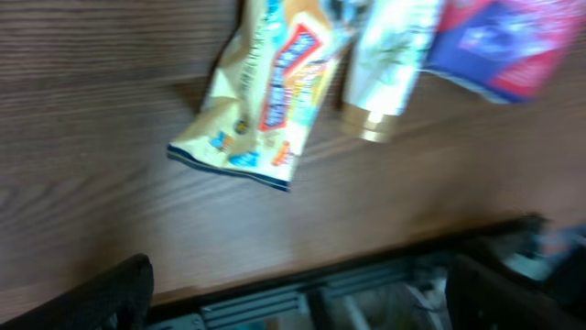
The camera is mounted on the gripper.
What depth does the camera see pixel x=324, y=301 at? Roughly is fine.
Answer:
about 41 centimeters
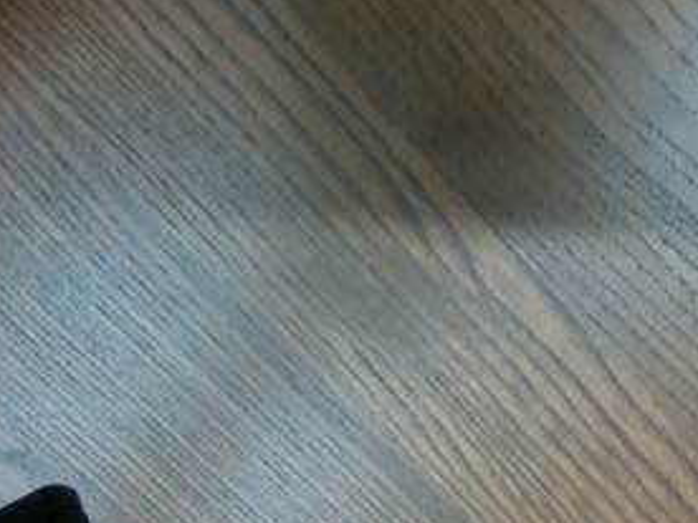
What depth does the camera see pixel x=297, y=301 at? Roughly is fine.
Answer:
about 25 centimeters
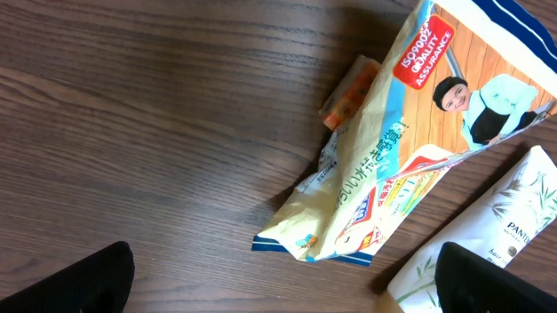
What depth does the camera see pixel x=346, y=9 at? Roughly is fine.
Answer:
about 20 centimeters
